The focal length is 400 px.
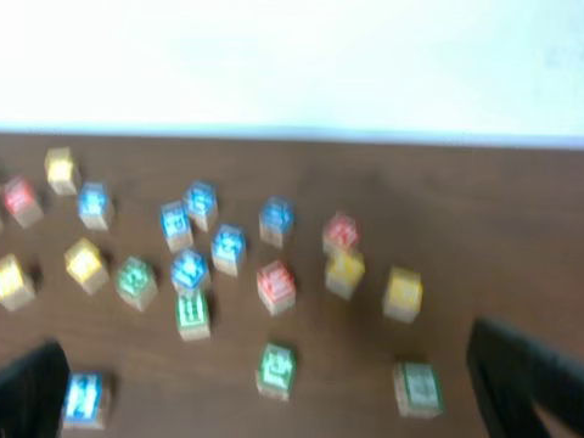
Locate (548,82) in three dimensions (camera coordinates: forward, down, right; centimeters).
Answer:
(52.0, -17.1, 31.7)

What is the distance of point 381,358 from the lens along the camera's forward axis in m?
0.406

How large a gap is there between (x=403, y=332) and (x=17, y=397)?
39.9 centimetres

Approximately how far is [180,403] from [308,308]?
16.0 cm

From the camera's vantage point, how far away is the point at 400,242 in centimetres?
49.1

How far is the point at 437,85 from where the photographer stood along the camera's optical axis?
522 mm

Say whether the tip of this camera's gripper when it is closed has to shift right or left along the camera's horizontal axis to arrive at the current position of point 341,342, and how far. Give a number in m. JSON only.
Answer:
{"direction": "right", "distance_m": 0.059}

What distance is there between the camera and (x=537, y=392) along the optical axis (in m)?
0.076

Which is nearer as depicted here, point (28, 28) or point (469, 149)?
point (28, 28)

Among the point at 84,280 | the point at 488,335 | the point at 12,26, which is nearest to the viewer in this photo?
the point at 488,335

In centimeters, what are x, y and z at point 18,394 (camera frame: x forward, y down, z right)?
(7.1, 3.4, -5.3)

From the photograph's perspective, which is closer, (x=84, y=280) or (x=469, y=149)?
(x=84, y=280)

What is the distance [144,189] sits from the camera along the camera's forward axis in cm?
51.9

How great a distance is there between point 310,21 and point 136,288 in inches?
13.96

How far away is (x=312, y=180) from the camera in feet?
1.781

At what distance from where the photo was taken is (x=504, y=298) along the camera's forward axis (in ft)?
1.490

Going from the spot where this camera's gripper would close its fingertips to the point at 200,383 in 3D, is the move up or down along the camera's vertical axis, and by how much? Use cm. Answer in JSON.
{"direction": "down", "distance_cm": 12.7}

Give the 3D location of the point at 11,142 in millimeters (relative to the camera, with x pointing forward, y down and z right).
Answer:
(560, -116, -428)

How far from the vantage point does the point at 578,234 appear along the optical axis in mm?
513

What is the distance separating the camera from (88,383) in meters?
0.344

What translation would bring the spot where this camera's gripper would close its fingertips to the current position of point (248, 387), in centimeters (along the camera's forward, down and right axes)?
(28.5, 12.9, -3.3)

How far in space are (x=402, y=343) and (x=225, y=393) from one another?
0.185 meters

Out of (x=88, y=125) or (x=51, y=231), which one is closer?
(x=51, y=231)

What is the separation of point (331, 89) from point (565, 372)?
0.494 m

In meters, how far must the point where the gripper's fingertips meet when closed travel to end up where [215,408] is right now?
0.315

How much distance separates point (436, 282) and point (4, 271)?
480 mm

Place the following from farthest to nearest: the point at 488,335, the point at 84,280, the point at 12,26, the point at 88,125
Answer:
the point at 88,125 → the point at 12,26 → the point at 84,280 → the point at 488,335
